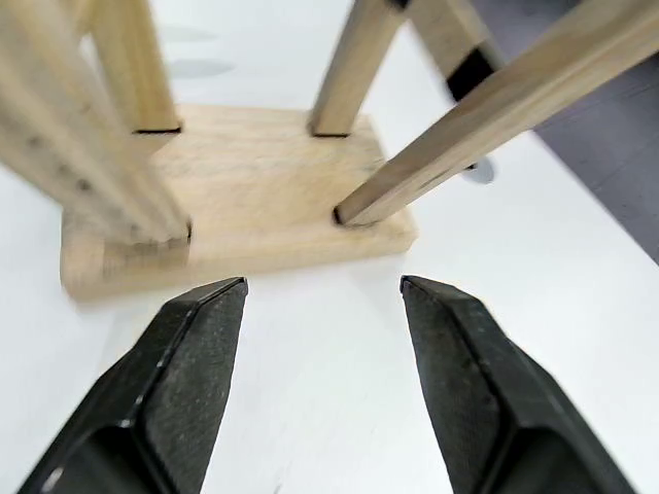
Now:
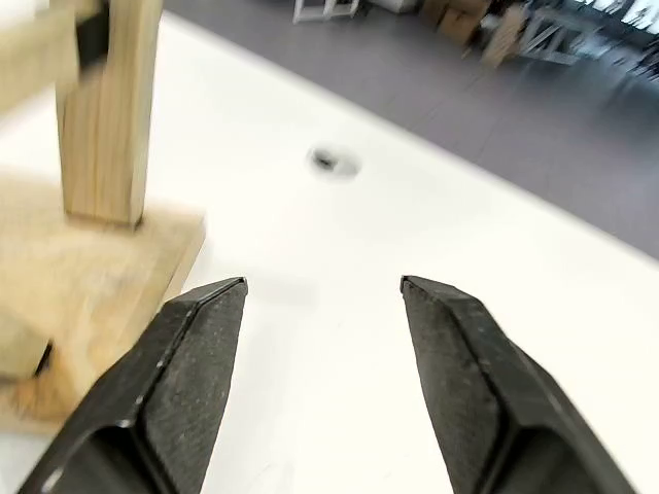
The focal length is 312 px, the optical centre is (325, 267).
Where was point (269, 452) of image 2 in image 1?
[383, 380]
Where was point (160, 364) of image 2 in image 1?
on the gripper
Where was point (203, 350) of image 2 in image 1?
on the gripper
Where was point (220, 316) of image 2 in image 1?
on the gripper
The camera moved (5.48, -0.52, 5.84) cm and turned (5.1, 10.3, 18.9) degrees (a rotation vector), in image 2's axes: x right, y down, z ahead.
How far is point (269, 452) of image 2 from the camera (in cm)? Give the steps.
In image 1: (383, 380)
Lens distortion: small
With the camera's turn undone = (383, 380) rotated by (-5.1, -10.3, -18.9) degrees = (366, 392)
Parallax in x = 366 − 269 = 97 px
Pixels from centre = 366 − 325 = 41 px
Depth = (focal length × move right − pixels from centre × move ahead) / parallax = (312 × 5.48 − 41 × 5.84) / 97 = (1709.76 − 239.44) / 97 = 1470.32 / 97 = 15.2 cm
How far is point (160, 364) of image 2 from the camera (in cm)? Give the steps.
In image 1: it moves with the camera, so can't triangulate
Depth ≈ 5.6 cm
